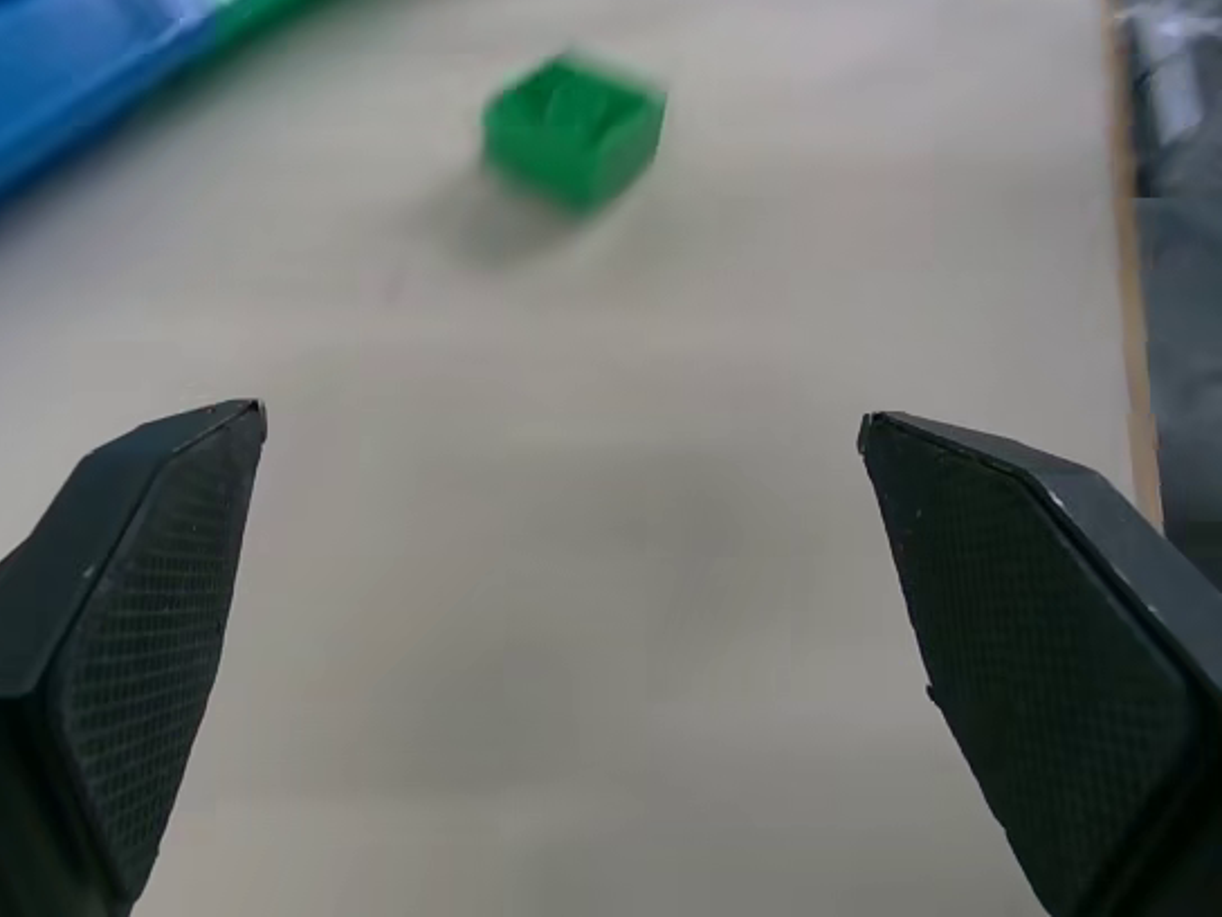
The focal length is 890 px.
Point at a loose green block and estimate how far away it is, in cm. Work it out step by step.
Location: (571, 129)
Endpoints: (500, 93), (645, 165)
Span in the image = sqrt((645 - 500)^2 + (165 - 93)^2) = 162 px
Actual span: about 3.9 cm
Distance = focal length * actual span / span in the image = 890 * 3.9 / 162 = 21.4 cm
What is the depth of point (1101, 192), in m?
0.223
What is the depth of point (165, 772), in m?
0.071
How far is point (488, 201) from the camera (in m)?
0.212
